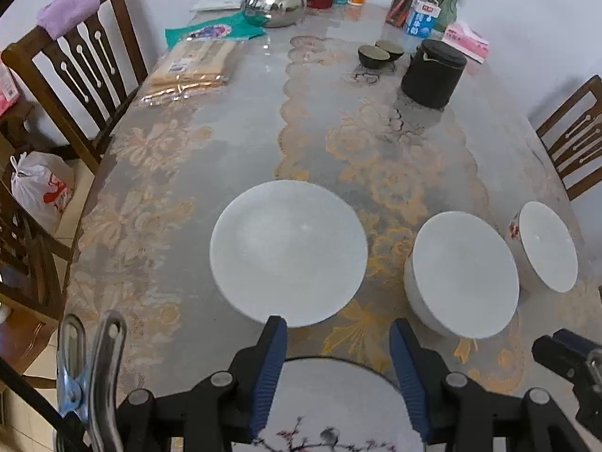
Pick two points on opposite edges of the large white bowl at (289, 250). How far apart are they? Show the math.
Physical size ≈ 12.7 cm
Edges: (210, 241), (365, 264)
Apparent size = √((365 − 210)² + (264 − 241)²) = 157 px
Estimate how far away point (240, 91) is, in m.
0.38
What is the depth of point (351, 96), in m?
0.41
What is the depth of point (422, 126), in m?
0.41
